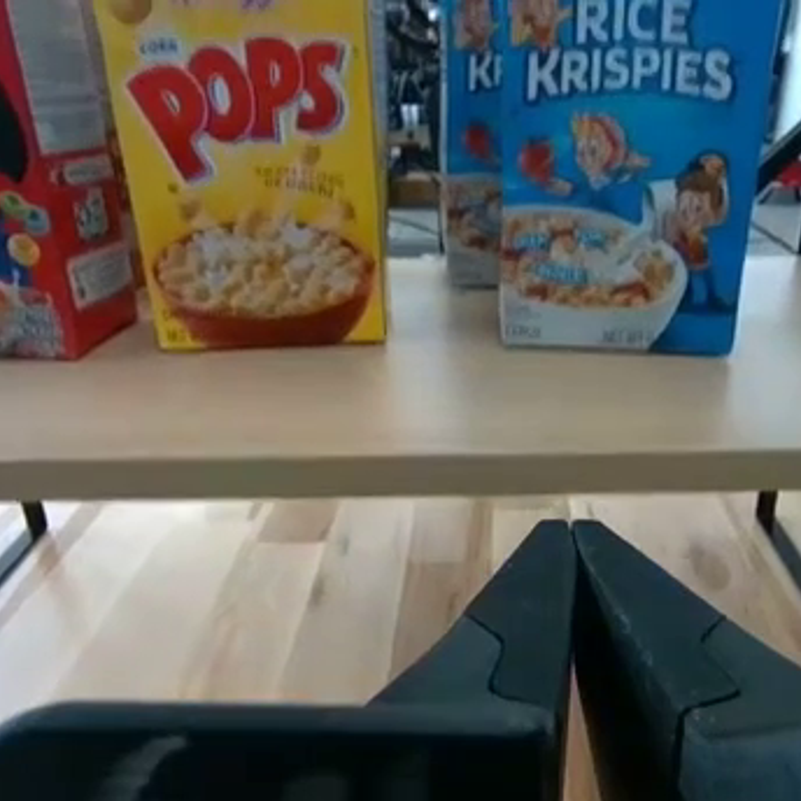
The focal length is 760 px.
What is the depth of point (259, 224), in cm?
22.7
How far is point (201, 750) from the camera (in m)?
0.04
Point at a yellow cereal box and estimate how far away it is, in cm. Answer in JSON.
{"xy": [240, 73], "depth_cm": 21.1}
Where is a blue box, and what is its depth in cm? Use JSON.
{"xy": [459, 50], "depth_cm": 26.7}
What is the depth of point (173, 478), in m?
0.18
